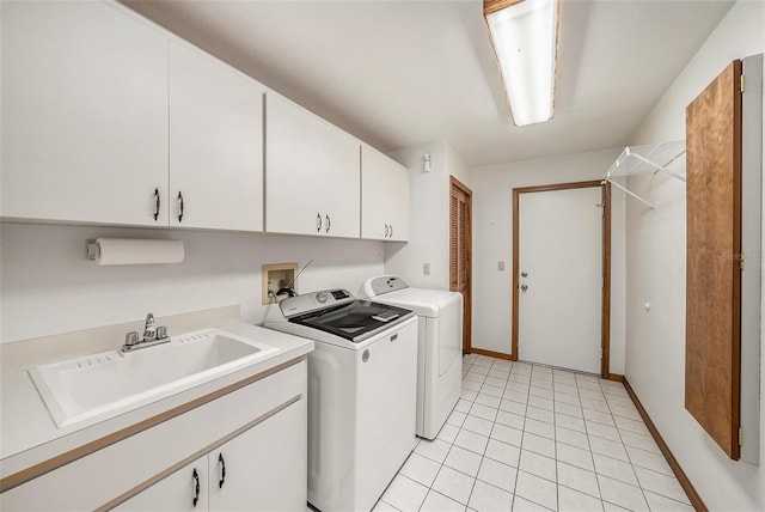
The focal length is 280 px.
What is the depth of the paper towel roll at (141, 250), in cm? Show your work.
Endpoints: (87, 251), (184, 251)
Real size: about 40.0 cm
Apparent size = 184 - 87 = 97 px
Depth = focal length * real size / apparent size = 280 * 40.0 / 97 = 115.5 cm
